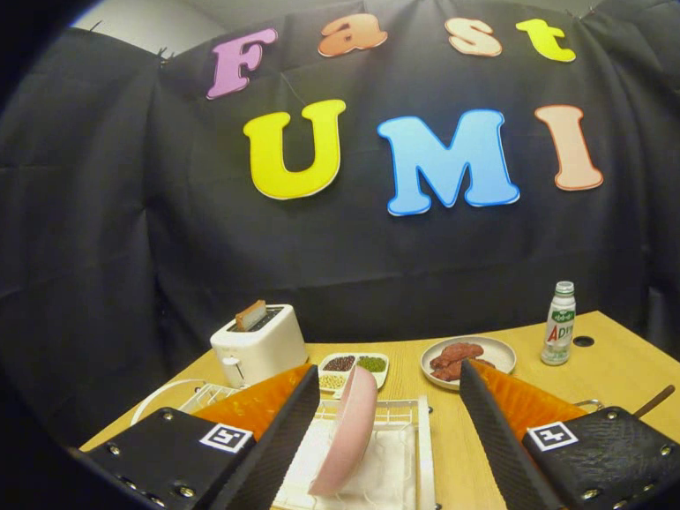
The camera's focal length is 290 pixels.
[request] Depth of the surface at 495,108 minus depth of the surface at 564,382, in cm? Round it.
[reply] 26 cm
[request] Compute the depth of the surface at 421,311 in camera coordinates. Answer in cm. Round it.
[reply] 77 cm
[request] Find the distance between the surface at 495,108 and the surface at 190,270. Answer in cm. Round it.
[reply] 114 cm
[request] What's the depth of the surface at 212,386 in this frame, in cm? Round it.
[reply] 47 cm
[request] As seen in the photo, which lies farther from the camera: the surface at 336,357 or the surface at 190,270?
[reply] The surface at 190,270
